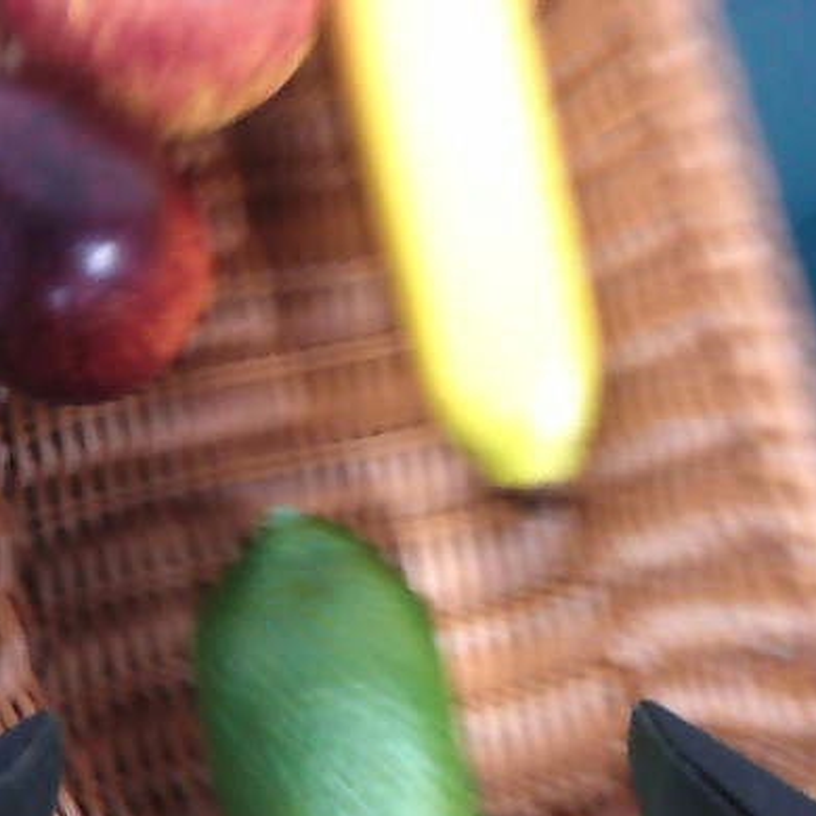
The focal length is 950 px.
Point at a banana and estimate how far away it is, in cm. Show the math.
Position in the image: (443, 74)
Edge pixels: (388, 254), (574, 213)
Apparent span = sqrt((574 - 388)**2 + (254 - 213)**2) = 190 px
Real span ~ 4.3 cm
Distance = focal length * real span / apparent span = 950 * 4.3 / 190 = 21.5 cm
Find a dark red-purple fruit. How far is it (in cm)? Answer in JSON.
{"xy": [36, 240], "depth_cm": 17.5}
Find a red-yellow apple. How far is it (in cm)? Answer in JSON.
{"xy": [187, 63], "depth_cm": 18.3}
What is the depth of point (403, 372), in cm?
23.8
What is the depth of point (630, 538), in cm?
22.4
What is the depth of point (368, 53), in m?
0.204
